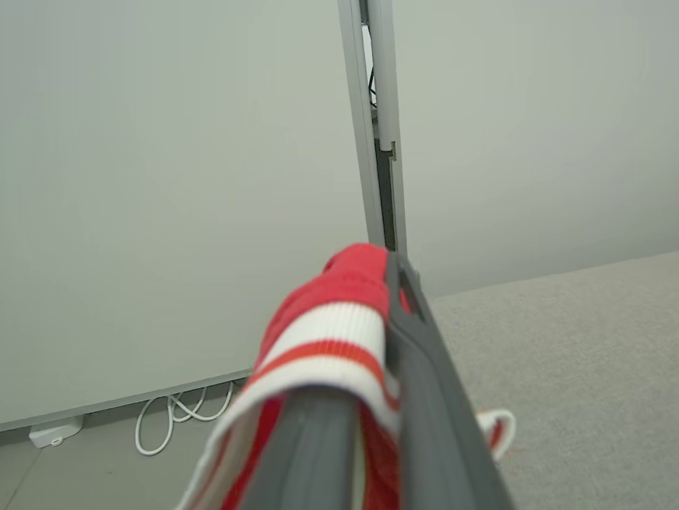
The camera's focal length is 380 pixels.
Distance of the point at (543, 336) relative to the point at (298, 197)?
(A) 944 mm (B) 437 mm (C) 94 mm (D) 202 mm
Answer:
(B) 437 mm
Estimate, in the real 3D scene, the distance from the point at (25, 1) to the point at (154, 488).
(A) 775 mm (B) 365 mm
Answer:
(A) 775 mm
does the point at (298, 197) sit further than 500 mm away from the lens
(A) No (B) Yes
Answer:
(B) Yes
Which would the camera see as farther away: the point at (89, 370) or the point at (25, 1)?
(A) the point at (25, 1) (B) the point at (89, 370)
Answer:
(B) the point at (89, 370)
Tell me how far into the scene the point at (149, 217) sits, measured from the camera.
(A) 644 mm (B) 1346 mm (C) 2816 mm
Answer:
(A) 644 mm
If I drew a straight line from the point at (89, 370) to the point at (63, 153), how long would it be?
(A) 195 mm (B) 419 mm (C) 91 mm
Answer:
(B) 419 mm
